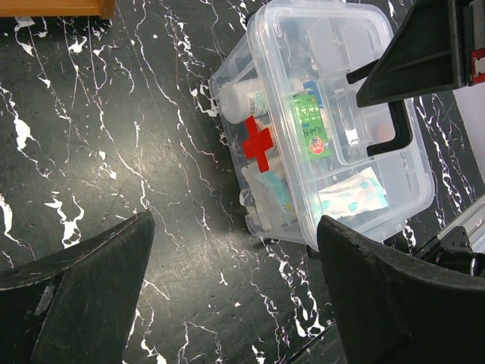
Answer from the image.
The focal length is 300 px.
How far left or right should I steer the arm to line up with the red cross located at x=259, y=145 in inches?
right by 0.9 inches

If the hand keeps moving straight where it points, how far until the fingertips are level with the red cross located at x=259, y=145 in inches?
5.3 inches

